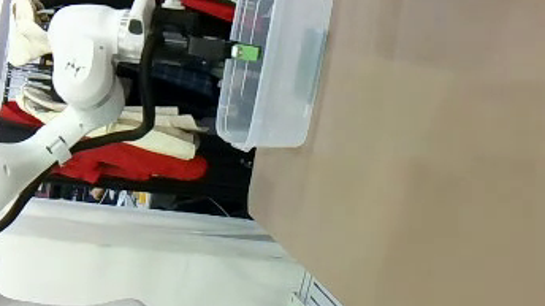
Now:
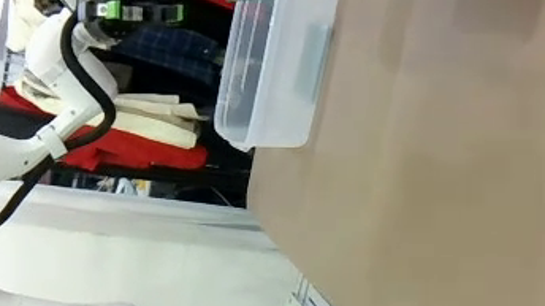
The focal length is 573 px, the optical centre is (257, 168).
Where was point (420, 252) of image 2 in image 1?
[416, 237]
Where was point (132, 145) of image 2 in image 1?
[133, 157]
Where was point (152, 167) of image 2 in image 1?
[153, 178]
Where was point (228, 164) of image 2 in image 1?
[227, 174]
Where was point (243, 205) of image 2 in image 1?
[243, 211]
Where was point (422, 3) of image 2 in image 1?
[411, 3]
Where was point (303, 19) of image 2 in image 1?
[299, 24]
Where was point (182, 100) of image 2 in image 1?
[182, 112]
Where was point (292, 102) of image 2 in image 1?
[290, 103]
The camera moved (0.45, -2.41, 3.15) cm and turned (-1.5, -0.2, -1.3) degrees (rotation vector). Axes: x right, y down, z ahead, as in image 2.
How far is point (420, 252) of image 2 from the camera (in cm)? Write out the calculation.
Same point in image 1: (416, 237)
Lens distortion: too large to triangulate
Depth by eye ≈ 55.9 cm
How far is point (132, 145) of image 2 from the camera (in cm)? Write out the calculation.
Same point in image 1: (133, 157)
Lens distortion: small
Corrected for the turn = (133, 157) rotated by (1.5, 0.2, 1.3) degrees = (135, 139)
Parallax in y = 139 - 145 = -6 px, too small to triangulate
Depth by eye ≈ 202.7 cm
